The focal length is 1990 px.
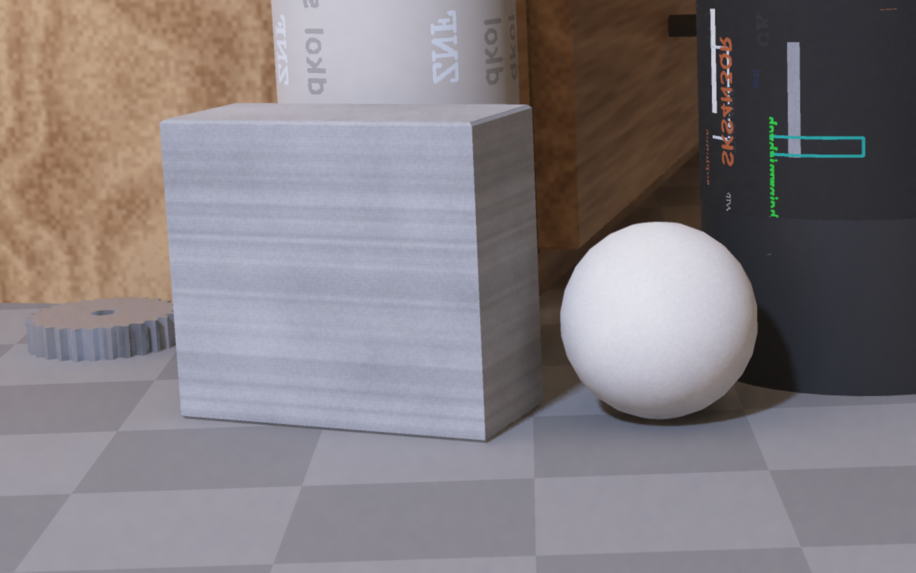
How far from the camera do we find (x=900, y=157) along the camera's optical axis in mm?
435

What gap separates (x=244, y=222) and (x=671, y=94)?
30.7cm

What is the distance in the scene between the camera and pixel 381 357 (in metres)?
0.43

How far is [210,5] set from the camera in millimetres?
559

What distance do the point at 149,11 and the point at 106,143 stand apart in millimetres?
41

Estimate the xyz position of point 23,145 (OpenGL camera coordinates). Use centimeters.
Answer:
(-12.7, 4.1, -58.3)

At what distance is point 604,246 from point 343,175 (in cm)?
5.8

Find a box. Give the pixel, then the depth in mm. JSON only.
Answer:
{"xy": [356, 266], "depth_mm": 427}

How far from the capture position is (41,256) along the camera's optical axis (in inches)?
23.19

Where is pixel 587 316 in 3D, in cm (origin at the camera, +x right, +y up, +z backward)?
(2.7, -0.6, -42.0)

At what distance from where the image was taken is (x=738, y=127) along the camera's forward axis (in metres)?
0.45

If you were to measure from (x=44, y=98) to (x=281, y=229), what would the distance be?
0.565 feet

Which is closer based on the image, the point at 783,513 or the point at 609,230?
the point at 783,513

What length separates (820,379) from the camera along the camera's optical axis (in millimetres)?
449

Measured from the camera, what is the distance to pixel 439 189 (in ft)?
1.36

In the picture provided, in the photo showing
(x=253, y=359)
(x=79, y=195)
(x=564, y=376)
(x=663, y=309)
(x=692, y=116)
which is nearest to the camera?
(x=663, y=309)

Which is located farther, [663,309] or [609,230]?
[609,230]

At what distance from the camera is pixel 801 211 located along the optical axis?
443 mm
